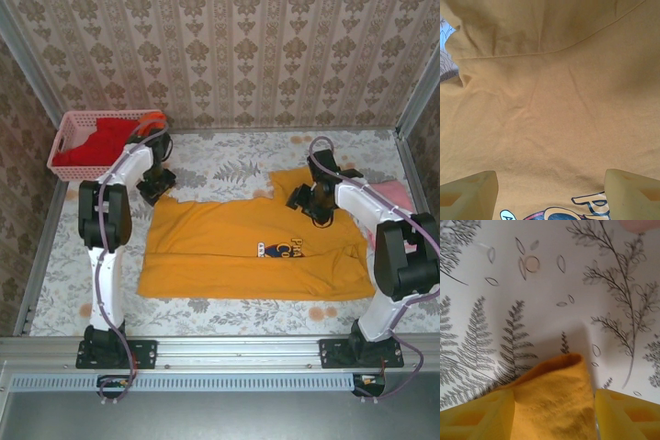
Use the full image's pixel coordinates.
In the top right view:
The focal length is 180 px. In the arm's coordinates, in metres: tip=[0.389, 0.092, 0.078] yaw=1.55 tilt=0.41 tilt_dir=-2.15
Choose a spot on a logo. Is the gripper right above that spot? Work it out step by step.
Logo: pixel (584, 211)
Going straight down, the gripper lands at: (576, 135)
Offset right in the picture ≈ 0.010 m
Offset up in the picture ≈ -0.077 m
Picture right, in the arm's axes = (cos(yaw), sin(yaw)) = (cos(1.55), sin(1.55)) = (0.021, 1.000)
Picture up, in the arm's axes = (-sin(yaw), cos(yaw)) = (-1.000, 0.021)
Move = offset right × picture right + offset up × picture up = 0.010 × (0.021, 1.000) + (-0.077) × (-1.000, 0.021) = (0.077, 0.008) m
Target = tip + move = (0.389, 0.092) + (0.077, 0.008) = (0.466, 0.100) m
Distance to move = √(0.077² + 0.008²) = 0.077 m
Lined up (within 0.02 m)? 0.077 ≥ 0.02, so no
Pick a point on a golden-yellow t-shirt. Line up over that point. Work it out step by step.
Golden-yellow t-shirt: pixel (561, 101)
Going straight down, the gripper lands at: (576, 135)
Offset right in the picture ≈ -0.012 m
Offset up in the picture ≈ 0.029 m
Picture right, in the arm's axes = (cos(yaw), sin(yaw)) = (cos(1.55), sin(1.55)) = (0.021, 1.000)
Picture up, in the arm's axes = (-sin(yaw), cos(yaw)) = (-1.000, 0.021)
Move = offset right × picture right + offset up × picture up = -0.012 × (0.021, 1.000) + 0.029 × (-1.000, 0.021) = (-0.029, -0.011) m
Target = tip + move = (0.389, 0.092) + (-0.029, -0.011) = (0.360, 0.081) m
Distance to move = √((-0.029)² + (-0.011)²) = 0.031 m
Lined up before moving (within 0.02 m)? 0.031 ≥ 0.02, so no
